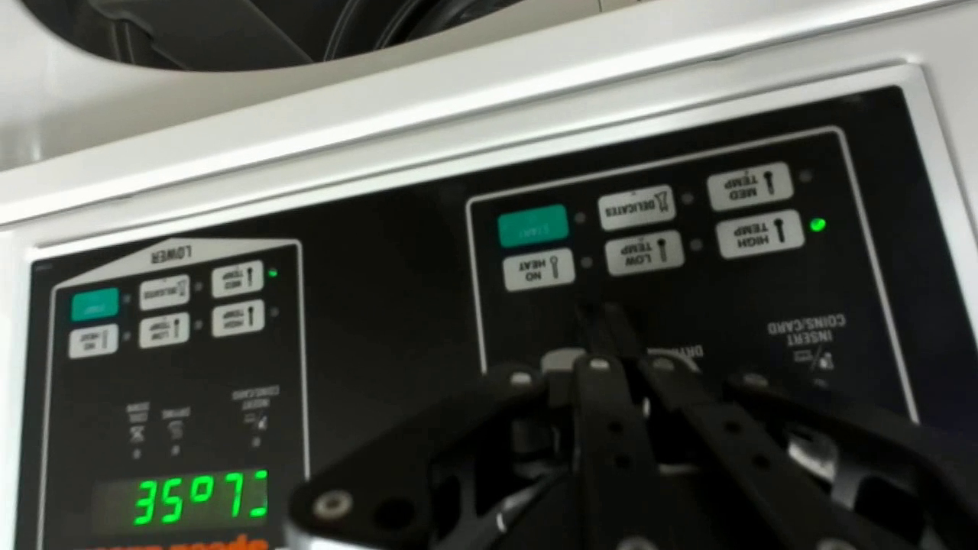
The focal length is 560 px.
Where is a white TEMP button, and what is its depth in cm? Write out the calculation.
Position in the image: (752, 235)
Endpoints: (757, 216), (763, 252)
Apparent size = sqrt((763 - 757)^2 + (252 - 216)^2) = 36 px
Actual size: about 1.2 cm
Distance = focal length * actual size / apparent size = 560 * 1.2 / 36 = 18.7 cm
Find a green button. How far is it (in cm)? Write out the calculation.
Position in the image: (535, 226)
Endpoints: (499, 232), (567, 220)
Apparent size = sqrt((567 - 499)^2 + (232 - 220)^2) = 69 px
Actual size: about 2.4 cm
Distance = focal length * actual size / apparent size = 560 * 2.4 / 69 = 19.5 cm
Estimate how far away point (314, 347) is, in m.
0.205
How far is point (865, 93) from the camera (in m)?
0.171
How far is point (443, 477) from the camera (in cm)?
9.7
